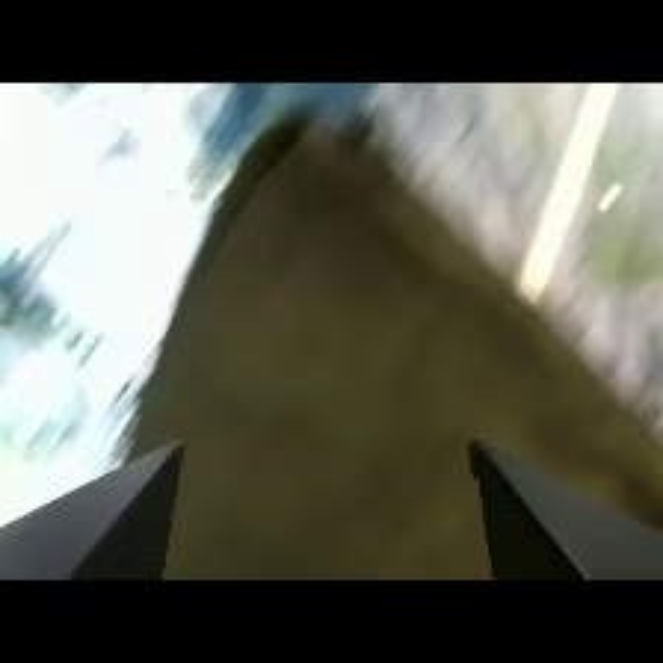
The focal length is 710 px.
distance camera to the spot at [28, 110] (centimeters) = 25.2
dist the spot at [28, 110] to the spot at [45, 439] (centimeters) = 11.7
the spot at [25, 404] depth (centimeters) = 25.1
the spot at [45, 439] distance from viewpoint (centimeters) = 25.5
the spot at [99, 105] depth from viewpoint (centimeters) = 26.6
